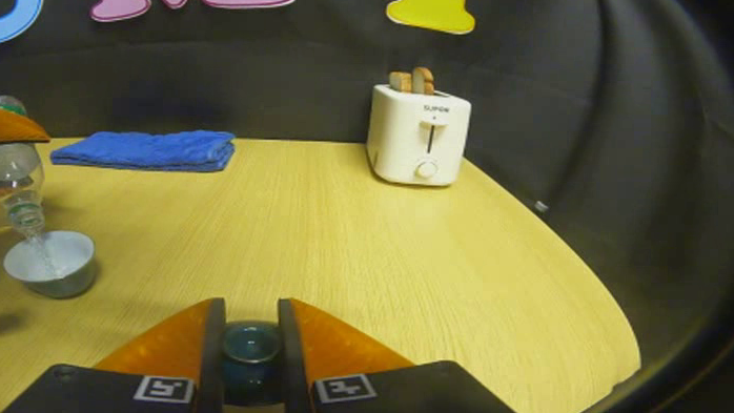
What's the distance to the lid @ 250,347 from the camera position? 0.106 m
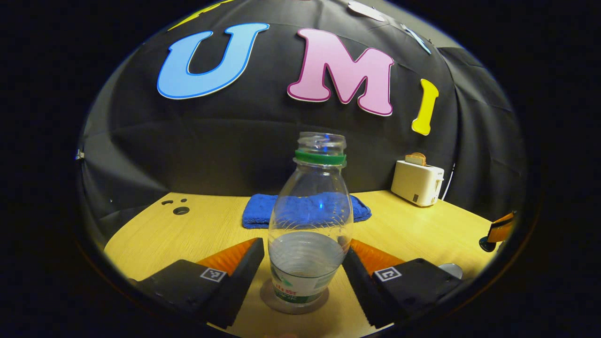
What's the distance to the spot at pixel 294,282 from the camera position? 0.092 m
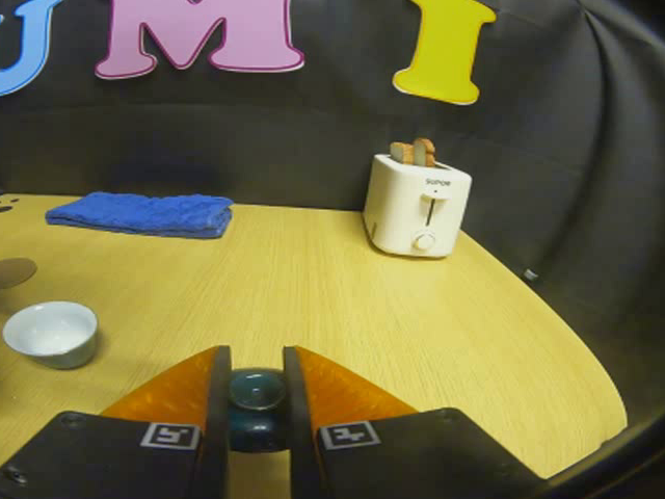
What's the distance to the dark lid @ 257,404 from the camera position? 0.104 m
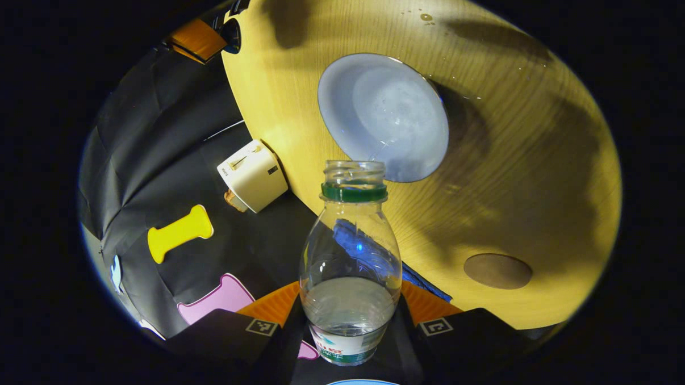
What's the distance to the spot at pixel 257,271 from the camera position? 0.392 m
